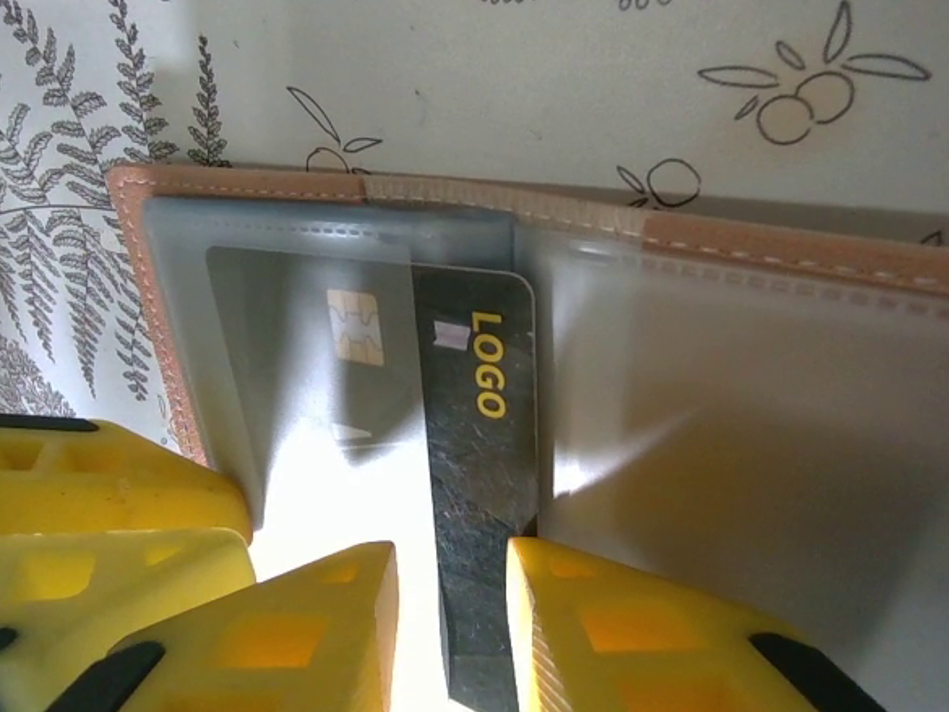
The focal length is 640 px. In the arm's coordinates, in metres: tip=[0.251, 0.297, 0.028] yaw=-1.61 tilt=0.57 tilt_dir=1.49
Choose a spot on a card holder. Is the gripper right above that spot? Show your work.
Card holder: pixel (750, 385)
Spot straight below the gripper: (473, 546)
Offset right in the image: about 0.034 m
Offset up in the image: about 0.034 m
Image right, in the arm's axes = (cos(yaw), sin(yaw)) = (cos(-1.61), sin(-1.61)) = (-0.039, -0.999)
Image up, in the arm's axes = (-sin(yaw), cos(yaw)) = (0.999, -0.039)
Move = offset right * image right + offset up * image up = 0.034 * (-0.039, -0.999) + 0.034 * (0.999, -0.039) = (0.033, -0.035) m
New position = tip + move = (0.251, 0.297) + (0.033, -0.035) = (0.284, 0.262) m
Length of the move = sqrt(0.033^2 + (-0.035)^2) = 0.048 m
Lined up (within 0.02 m)? 0.048 >= 0.02, so no
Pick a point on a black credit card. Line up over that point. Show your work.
Black credit card: pixel (476, 313)
Spot straight below the gripper: (473, 546)
Offset right in the image: about 0.001 m
Offset up in the image: about 0.040 m
Image right, in the arm's axes = (cos(yaw), sin(yaw)) = (cos(-1.61), sin(-1.61)) = (-0.039, -0.999)
Image up, in the arm's axes = (-sin(yaw), cos(yaw)) = (0.999, -0.039)
Move = offset right * image right + offset up * image up = 0.001 * (-0.039, -0.999) + 0.040 * (0.999, -0.039) = (0.040, -0.003) m
New position = tip + move = (0.251, 0.297) + (0.040, -0.003) = (0.291, 0.294) m
Length of the move = sqrt(0.040^2 + (-0.003)^2) = 0.040 m
Already lined up (within 0.02 m)? 0.040 >= 0.02, so no
